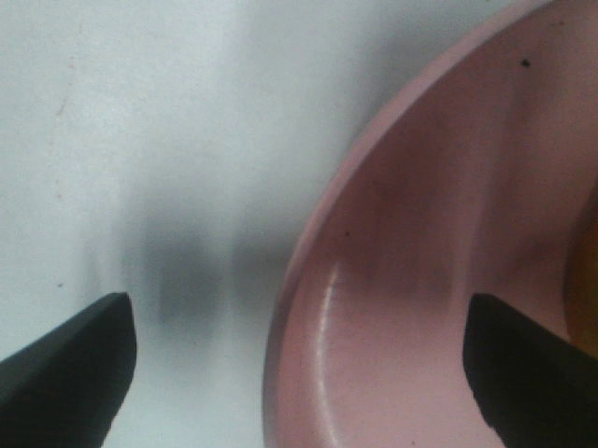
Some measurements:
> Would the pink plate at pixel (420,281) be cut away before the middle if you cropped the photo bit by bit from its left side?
No.
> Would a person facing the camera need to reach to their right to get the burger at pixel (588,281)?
No.
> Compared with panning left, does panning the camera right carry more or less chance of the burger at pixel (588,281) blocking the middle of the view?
More.
